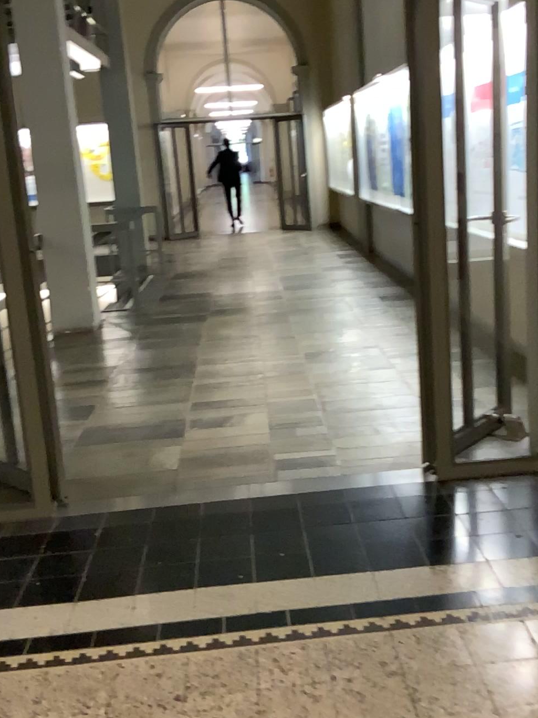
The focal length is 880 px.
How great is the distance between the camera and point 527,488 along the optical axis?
11.8ft

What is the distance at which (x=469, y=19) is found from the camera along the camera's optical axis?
3.78 metres

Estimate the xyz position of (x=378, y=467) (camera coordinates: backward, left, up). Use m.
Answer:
(-3.97, -0.49, -0.49)

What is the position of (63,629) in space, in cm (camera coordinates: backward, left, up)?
(-281, 64, -84)

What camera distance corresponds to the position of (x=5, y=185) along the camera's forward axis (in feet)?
11.6

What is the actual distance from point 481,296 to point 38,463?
2099 mm

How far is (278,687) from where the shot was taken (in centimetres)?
244

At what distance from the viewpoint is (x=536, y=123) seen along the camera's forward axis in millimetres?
3696

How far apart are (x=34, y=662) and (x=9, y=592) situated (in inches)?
18.9

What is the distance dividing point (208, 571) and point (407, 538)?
74 centimetres

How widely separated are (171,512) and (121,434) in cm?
115

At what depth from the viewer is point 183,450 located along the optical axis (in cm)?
441

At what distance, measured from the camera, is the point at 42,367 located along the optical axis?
3.65m

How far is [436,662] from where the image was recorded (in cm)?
247

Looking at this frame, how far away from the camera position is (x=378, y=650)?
2.56 m

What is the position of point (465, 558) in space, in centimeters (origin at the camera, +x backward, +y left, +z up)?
(-305, -68, -69)
